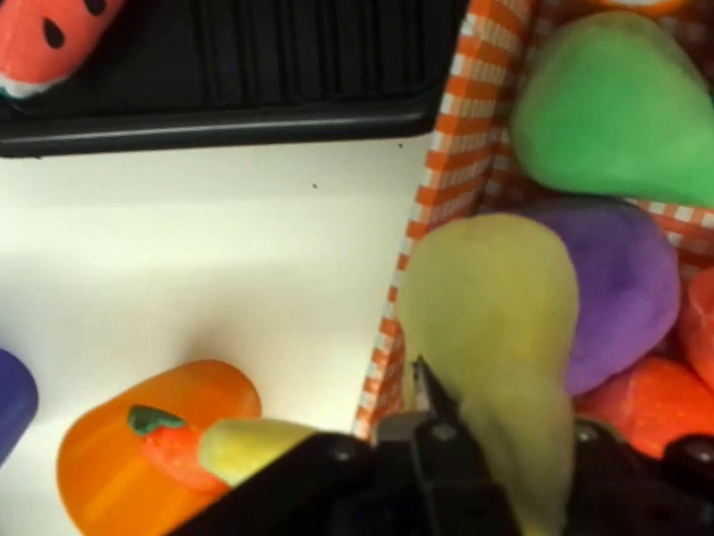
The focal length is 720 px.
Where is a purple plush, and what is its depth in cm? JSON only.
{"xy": [628, 288], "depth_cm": 23.9}
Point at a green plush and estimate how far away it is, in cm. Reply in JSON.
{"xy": [616, 111], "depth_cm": 22.3}
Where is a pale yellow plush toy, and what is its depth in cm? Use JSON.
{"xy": [490, 298], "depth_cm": 14.6}
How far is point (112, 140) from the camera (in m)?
0.31
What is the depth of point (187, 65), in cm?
31.4
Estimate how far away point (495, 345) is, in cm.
14.1
